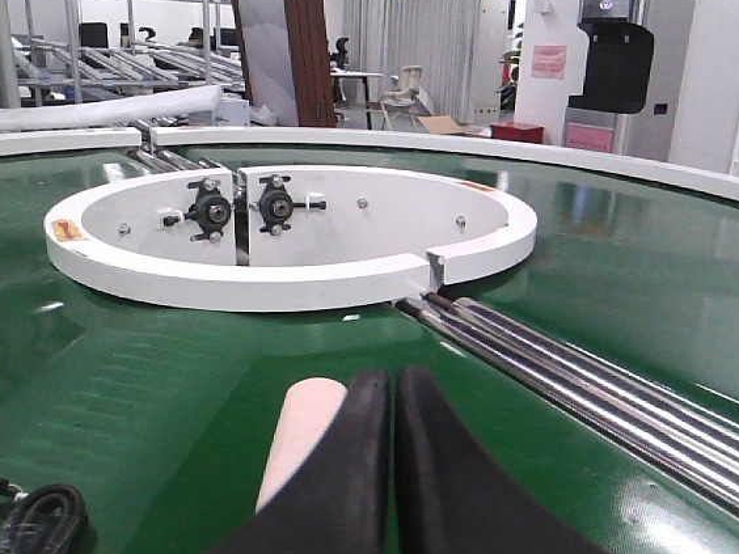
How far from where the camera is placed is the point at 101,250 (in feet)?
2.242

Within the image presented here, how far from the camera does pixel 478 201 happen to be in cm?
101.4

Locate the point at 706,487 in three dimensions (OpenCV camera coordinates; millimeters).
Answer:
(213, 133, 412)

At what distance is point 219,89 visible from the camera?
6.452ft

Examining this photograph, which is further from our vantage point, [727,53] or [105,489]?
[727,53]

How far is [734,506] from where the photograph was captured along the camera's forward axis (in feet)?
1.304

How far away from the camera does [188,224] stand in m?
1.052

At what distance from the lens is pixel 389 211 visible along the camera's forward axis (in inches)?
44.97

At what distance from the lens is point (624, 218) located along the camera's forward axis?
1066 mm

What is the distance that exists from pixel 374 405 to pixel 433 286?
595mm

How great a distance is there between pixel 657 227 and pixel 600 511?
0.721m

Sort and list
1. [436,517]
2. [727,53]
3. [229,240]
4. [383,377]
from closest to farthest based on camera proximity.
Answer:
[436,517] < [383,377] < [229,240] < [727,53]

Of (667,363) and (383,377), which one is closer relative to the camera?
(383,377)

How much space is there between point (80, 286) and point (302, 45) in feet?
4.875

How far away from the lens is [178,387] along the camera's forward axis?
1.661 feet

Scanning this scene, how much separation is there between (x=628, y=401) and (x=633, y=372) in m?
0.056

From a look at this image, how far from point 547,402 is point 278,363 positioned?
21.9 centimetres

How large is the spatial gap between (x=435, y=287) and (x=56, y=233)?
16.55 inches

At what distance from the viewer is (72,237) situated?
717mm

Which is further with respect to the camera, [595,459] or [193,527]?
[595,459]

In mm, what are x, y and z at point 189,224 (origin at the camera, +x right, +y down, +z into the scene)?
(-288, -85, 1052)

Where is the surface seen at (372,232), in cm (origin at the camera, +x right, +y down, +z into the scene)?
(0.7, -8.0, 115.3)

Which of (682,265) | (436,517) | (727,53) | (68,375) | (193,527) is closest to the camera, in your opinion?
(436,517)
